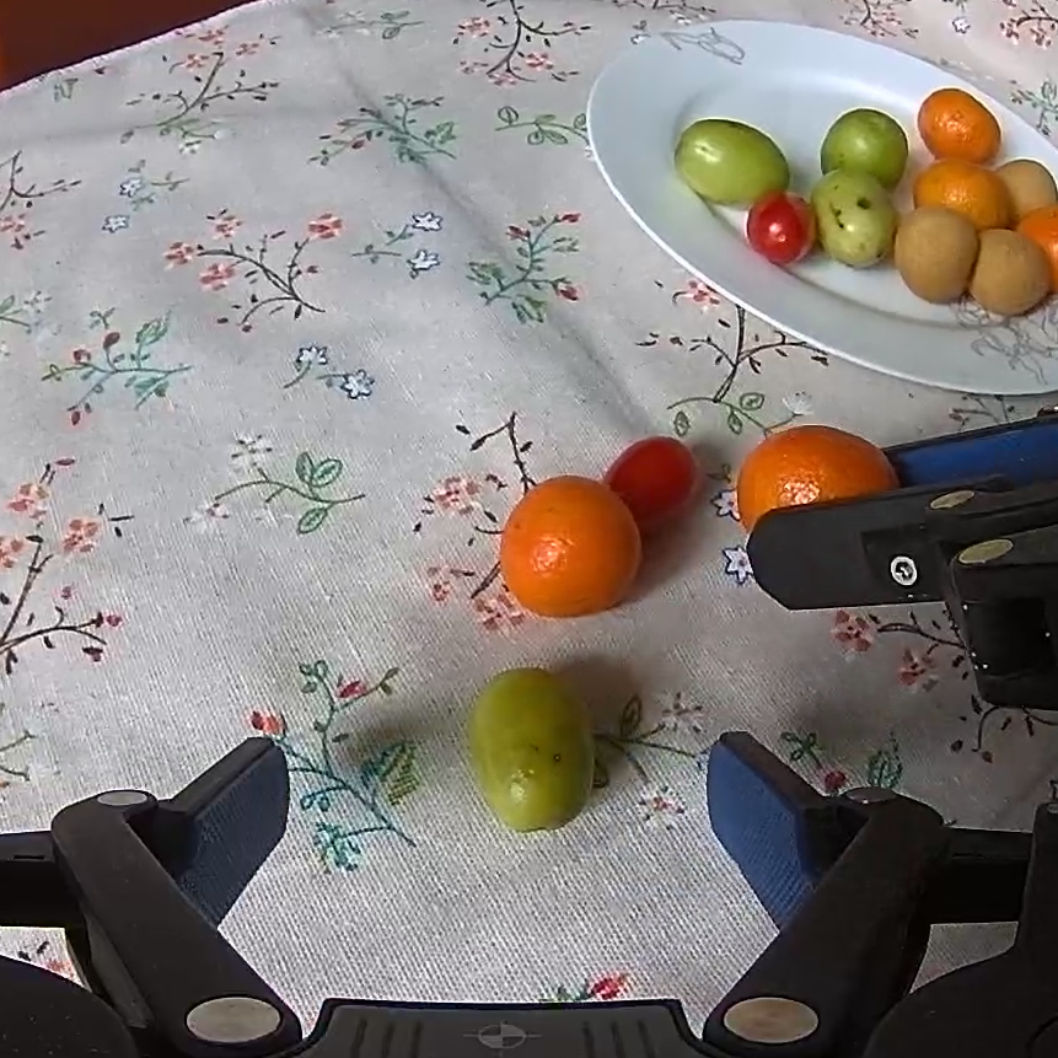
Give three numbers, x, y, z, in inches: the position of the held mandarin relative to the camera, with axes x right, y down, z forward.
(2.3, -0.4, 6.6)
